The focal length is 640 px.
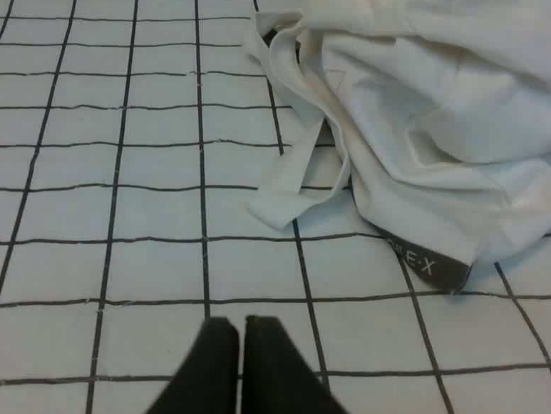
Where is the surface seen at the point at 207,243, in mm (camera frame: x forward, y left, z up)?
(319, 34, -18)

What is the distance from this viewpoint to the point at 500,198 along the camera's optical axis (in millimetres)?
332

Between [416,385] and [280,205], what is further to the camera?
[280,205]

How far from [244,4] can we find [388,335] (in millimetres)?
322

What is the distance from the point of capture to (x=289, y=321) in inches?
11.35

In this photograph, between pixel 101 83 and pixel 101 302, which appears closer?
pixel 101 302

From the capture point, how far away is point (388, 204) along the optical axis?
1.047 feet

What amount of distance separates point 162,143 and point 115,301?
11.9cm

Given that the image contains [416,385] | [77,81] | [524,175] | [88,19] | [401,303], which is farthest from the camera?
[88,19]

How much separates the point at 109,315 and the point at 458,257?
0.158m

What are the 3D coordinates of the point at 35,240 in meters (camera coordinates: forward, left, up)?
(0.310, 0.118, -0.017)

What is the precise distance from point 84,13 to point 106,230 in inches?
9.40

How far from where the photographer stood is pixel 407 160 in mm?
339

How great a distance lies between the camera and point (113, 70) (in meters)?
0.429

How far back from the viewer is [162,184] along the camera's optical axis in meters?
0.349

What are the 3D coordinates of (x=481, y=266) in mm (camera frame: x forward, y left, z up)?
(324, -100, -29)

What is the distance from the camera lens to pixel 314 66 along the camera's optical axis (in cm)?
36.3

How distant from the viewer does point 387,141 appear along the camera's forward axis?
33.7 centimetres

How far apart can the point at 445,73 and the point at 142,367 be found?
192mm

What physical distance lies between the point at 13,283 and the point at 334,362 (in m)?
0.149

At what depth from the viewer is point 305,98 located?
0.358m

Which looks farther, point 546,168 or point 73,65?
point 73,65

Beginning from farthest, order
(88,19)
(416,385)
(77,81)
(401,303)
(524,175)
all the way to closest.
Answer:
1. (88,19)
2. (77,81)
3. (524,175)
4. (401,303)
5. (416,385)
